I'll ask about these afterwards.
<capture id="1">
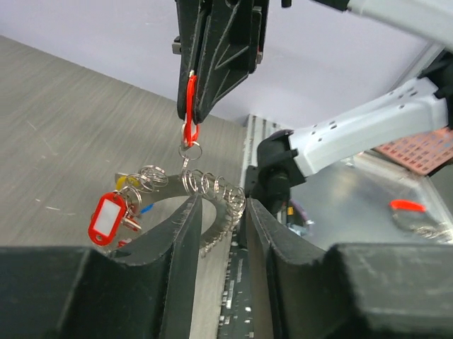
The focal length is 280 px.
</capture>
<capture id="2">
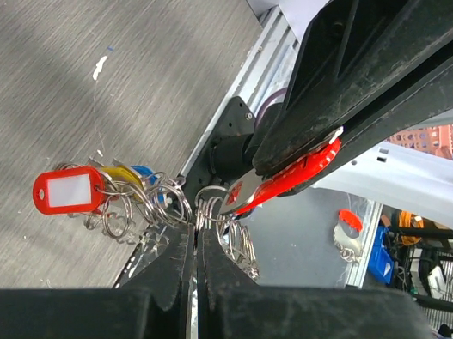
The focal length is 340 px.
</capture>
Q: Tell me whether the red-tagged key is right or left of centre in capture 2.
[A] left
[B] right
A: A
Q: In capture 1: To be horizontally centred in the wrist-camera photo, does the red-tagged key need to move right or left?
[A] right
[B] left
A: A
